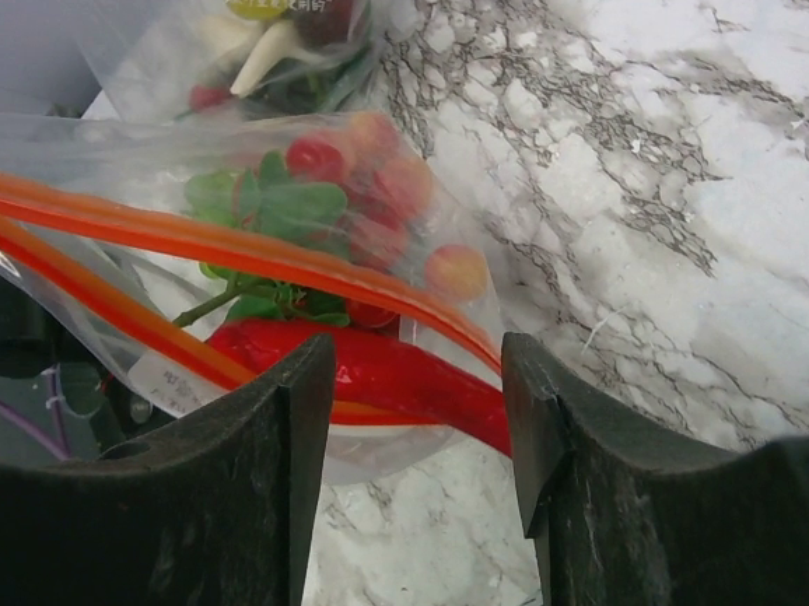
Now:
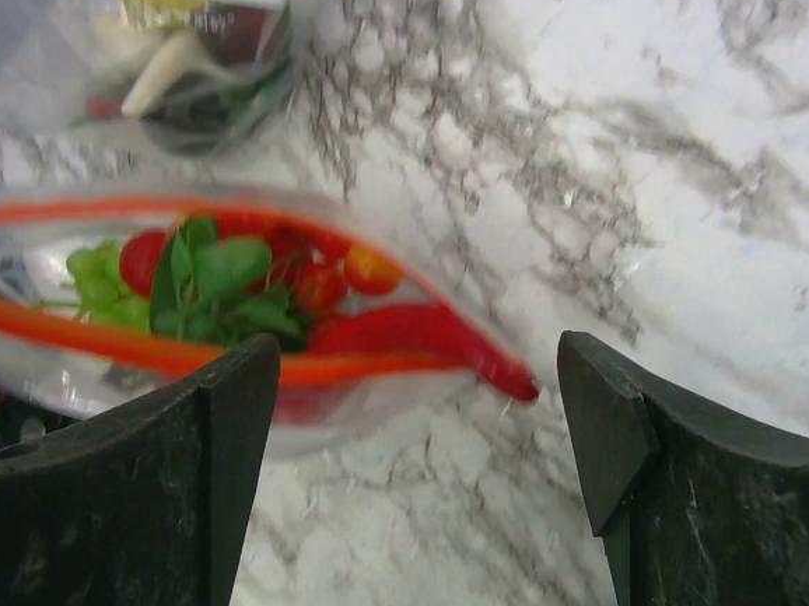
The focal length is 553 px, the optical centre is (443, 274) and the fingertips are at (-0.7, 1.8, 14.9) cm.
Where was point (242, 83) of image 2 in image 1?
[329, 67]
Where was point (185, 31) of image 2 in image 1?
[284, 20]
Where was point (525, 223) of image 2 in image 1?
[597, 170]
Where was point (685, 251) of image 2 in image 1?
[752, 181]
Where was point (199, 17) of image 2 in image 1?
out of view
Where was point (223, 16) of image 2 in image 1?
out of view
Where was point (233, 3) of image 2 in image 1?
out of view
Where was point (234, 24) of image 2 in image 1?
[331, 3]
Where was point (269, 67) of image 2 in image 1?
[354, 51]
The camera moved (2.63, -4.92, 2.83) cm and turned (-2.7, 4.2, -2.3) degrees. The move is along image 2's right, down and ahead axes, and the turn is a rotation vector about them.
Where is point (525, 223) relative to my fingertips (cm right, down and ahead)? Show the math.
Match in image 1: (597, 170)
Lens distortion: small
With the camera's turn undone = (597, 170) rotated by (2.7, -4.2, 2.3) degrees = (560, 150)
Parallax in y = 150 − 223 = -73 px
Pixels from centre = 150 − 274 = -124 px
Depth = (focal length × move down − pixels from centre × move ahead) / parallax = (553 × (-4.92) − (-124) × 2.83) / (-73) = (-2720.76 − (-350.92)) / (-73) = -2369.84 / (-73) = 32.5 cm
Right of the camera = (x − centre x) × depth / focal length = (525 − 443) × 32.5 / 553 = 4.8 cm
Down from the camera = (y − centre y) × depth / focal length = (223 − 274) × 32.5 / 553 = -3.0 cm
Offset = (right, down, depth) − fingertips = (4.8, -3.0, 32.5) − (-0.7, 1.8, 14.9) = (5.5, -4.8, 17.6) cm
Between the fingers? no
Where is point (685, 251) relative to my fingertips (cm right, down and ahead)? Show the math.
Match in image 1: (752, 181)
Lens distortion: small
With the camera's turn undone = (752, 181) rotated by (2.7, -4.2, 2.3) degrees = (707, 169)
Parallax in y = 169 − 251 = -82 px
Pixels from centre = 169 − 274 = -105 px
Depth = (focal length × move down − pixels from centre × move ahead) / parallax = (553 × (-4.92) − (-105) × 2.83) / (-82) = (-2720.76 − (-297.15)) / (-82) = -2423.61 / (-82) = 29.6 cm
Right of the camera = (x − centre x) × depth / focal length = (685 − 443) × 29.6 / 553 = 13.0 cm
Down from the camera = (y − centre y) × depth / focal length = (251 − 274) × 29.6 / 553 = -1.2 cm
Offset = (right, down, depth) − fingertips = (13.0, -1.2, 29.6) − (-0.7, 1.8, 14.9) = (13.7, -3.0, 14.7) cm
Between the fingers? no
